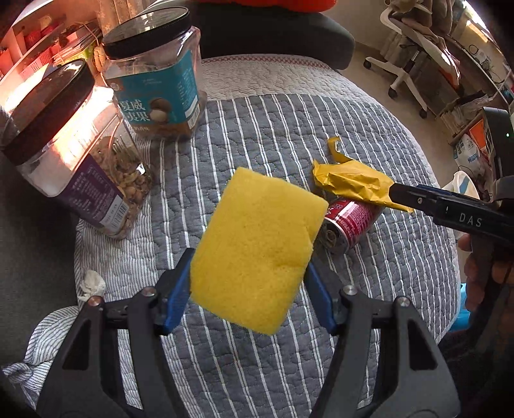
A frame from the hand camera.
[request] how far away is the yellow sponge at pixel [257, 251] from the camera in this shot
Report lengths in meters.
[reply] The yellow sponge at pixel [257, 251] lies at roughly 0.095 m from the camera.
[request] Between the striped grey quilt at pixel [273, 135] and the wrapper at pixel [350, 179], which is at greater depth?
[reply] Checking the striped grey quilt at pixel [273, 135] against the wrapper at pixel [350, 179], the farther from the camera turns out to be the striped grey quilt.
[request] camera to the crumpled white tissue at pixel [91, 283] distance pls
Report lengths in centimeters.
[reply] The range from the camera to the crumpled white tissue at pixel [91, 283] is 15.4 cm.
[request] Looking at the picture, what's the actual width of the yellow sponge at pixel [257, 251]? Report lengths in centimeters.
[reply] The physical width of the yellow sponge at pixel [257, 251] comes out to 5.5 cm.
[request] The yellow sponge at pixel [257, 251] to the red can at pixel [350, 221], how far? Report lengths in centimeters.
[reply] Between the yellow sponge at pixel [257, 251] and the red can at pixel [350, 221], the distance is 12.7 cm.
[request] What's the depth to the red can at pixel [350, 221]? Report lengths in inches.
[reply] From the lens, the red can at pixel [350, 221] is about 7.0 in away.
